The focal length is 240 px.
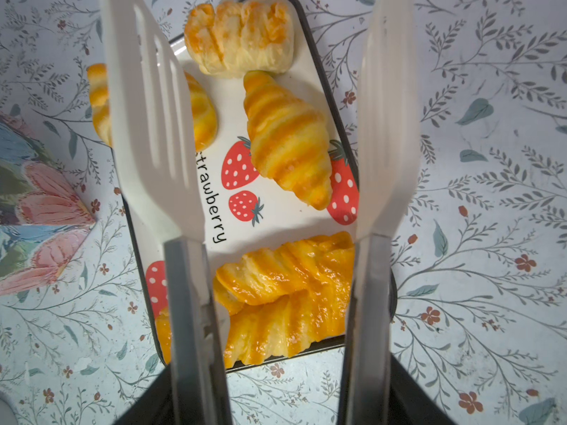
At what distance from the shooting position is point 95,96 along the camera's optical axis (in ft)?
0.872

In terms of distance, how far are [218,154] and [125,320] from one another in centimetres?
22.9

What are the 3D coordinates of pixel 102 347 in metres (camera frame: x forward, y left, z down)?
(0.311, 0.233, 0.162)

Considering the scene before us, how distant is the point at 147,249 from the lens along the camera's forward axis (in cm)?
28.8

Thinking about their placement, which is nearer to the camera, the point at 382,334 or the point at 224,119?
the point at 382,334

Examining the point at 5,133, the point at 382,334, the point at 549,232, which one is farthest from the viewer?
the point at 5,133

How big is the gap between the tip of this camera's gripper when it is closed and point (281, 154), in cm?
15.3

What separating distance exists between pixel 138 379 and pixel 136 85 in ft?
1.152

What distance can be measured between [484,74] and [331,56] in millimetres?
146

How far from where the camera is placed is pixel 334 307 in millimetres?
208

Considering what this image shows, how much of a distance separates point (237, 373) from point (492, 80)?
378 mm

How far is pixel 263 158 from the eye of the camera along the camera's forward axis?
8.75 inches

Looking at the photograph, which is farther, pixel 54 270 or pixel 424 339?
pixel 54 270

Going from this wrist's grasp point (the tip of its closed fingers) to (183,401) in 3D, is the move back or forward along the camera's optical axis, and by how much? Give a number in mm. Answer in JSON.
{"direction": "back", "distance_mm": 38}

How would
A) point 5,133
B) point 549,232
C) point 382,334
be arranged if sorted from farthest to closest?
point 5,133, point 549,232, point 382,334

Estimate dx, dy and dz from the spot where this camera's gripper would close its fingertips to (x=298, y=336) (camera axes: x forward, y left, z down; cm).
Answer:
(11.7, -1.4, 5.4)

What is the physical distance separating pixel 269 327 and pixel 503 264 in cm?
21.8

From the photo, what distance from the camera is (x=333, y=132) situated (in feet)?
0.784

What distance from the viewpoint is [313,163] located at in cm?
21.5

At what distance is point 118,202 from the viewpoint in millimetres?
311

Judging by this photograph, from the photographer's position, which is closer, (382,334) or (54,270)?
(382,334)

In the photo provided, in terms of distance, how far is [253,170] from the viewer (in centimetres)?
26.6

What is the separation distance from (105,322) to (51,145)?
248 millimetres

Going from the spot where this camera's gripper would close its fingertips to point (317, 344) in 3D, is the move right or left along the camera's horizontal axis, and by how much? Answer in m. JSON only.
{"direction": "right", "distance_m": 0.034}

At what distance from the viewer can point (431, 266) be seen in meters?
0.226

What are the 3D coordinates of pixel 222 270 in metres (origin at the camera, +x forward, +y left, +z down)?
(0.240, 0.062, 0.054)

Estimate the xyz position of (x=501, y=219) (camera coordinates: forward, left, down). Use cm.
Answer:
(21.3, -19.8, 0.5)
